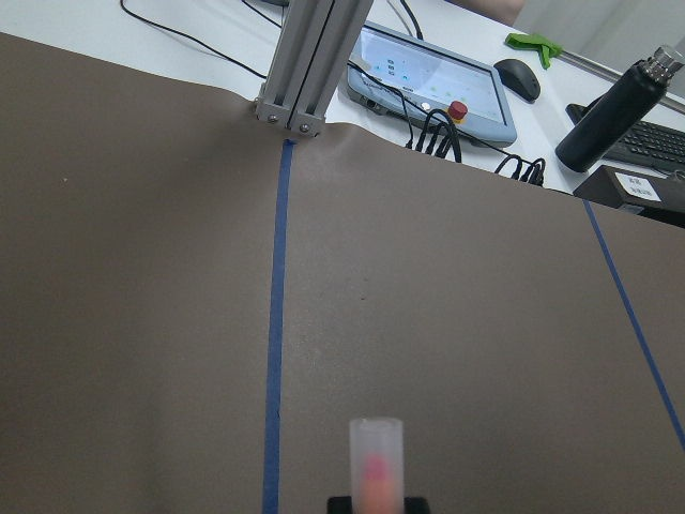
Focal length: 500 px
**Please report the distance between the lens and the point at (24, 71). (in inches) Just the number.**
16.8

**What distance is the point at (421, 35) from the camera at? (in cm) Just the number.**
95.8

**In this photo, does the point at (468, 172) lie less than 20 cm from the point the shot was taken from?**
no

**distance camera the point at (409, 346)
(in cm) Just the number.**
41.0

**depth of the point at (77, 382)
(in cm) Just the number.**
30.4

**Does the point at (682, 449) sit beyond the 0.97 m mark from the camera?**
no

